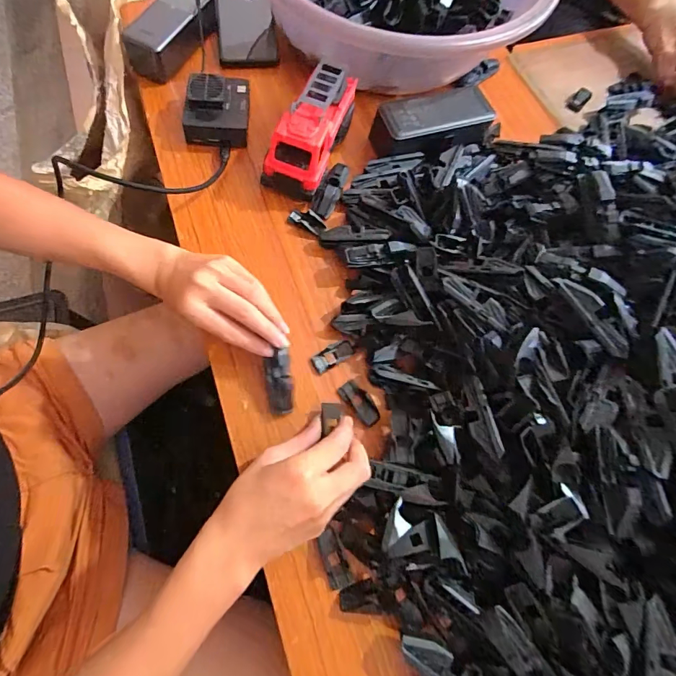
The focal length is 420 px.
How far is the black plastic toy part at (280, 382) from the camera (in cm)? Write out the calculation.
Opposite edges: (276, 349), (284, 416)
True span: about 5.9 cm
Span in the image = sqrt((284 - 276)^2 + (416 - 349)^2) = 67 px
Distance from the camera = focal length * true span / span in the image = 420 * 5.9 / 67 = 37.0 cm
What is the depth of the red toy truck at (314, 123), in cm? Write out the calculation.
Opposite edges: (342, 70), (278, 190)
True span: about 14.2 cm
Span in the image = sqrt((342 - 278)^2 + (190 - 70)^2) = 136 px
Distance from the camera = focal length * true span / span in the image = 420 * 14.2 / 136 = 43.9 cm
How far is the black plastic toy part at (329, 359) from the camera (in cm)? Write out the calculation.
Opposite edges: (312, 368), (353, 343)
True span: about 4.4 cm
Span in the image = sqrt((353 - 312)^2 + (368 - 343)^2) = 48 px
Distance from the camera = focal length * true span / span in the image = 420 * 4.4 / 48 = 38.5 cm
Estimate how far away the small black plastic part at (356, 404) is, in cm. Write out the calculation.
Opposite edges: (344, 384), (376, 423)
True span: about 4.6 cm
Span in the image = sqrt((376 - 344)^2 + (423 - 384)^2) = 50 px
Distance from the camera = focal length * true span / span in the image = 420 * 4.6 / 50 = 38.6 cm
